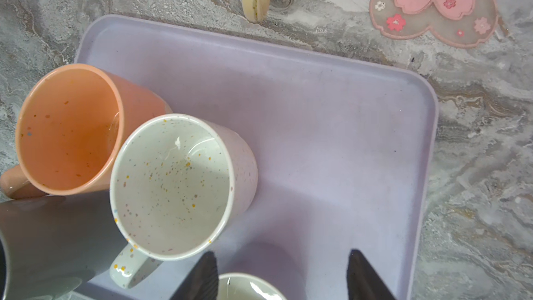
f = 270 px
**Could you tell me how far to the left or right the tray at pixel column 329, row 129 is from the fingers?**
49 millimeters right

**Along the approach vector, what's the offset from the TCP to the tray at pixel column 329, row 129?**
~167 millimeters

